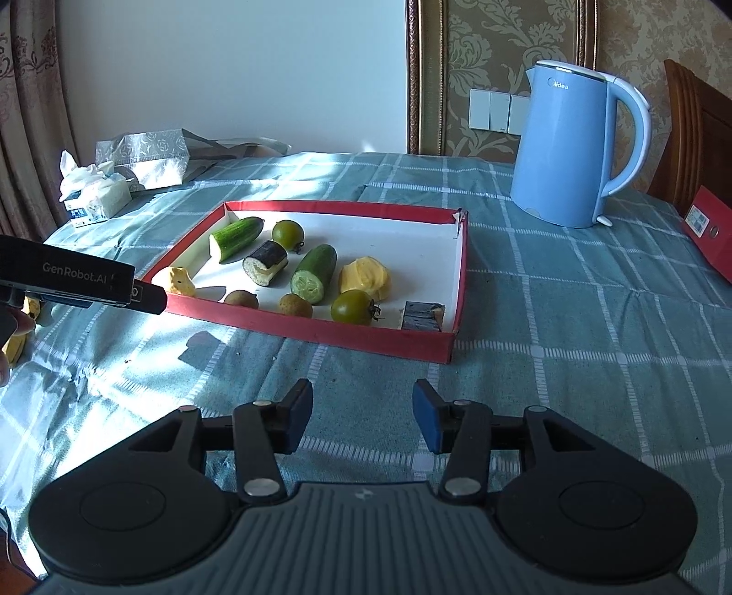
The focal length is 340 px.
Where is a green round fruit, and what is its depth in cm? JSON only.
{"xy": [288, 234], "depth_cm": 36.1}
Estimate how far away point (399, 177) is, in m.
0.539
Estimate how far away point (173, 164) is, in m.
0.571
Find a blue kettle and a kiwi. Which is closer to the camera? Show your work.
Blue kettle: pixel (562, 182), depth ≈ 39.3 cm
Kiwi: pixel (293, 304), depth ≈ 28.0 cm
Compare the depths: 28.0 < 39.3
Answer: kiwi
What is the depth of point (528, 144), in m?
0.415
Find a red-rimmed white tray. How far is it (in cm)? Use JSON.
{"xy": [420, 244], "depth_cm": 37.4}
